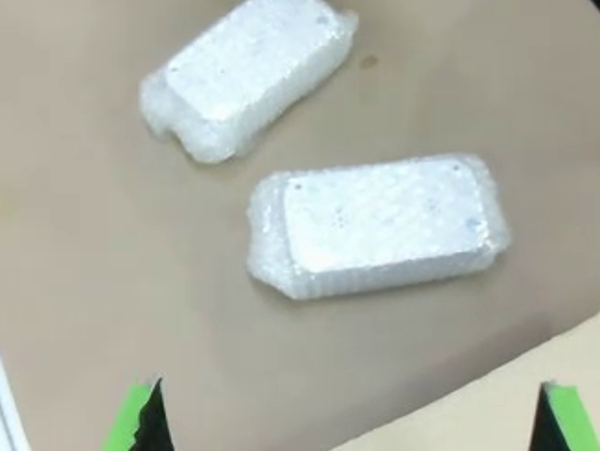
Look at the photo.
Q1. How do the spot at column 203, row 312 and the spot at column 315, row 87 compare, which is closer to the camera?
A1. the spot at column 203, row 312

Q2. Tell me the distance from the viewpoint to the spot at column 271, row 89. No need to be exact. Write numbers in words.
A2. forty-eight centimetres

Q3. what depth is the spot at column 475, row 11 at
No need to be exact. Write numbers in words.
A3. fifty-seven centimetres

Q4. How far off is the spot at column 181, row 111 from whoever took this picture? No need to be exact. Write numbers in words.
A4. forty-eight centimetres

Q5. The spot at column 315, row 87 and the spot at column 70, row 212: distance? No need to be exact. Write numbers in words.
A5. twenty-two centimetres

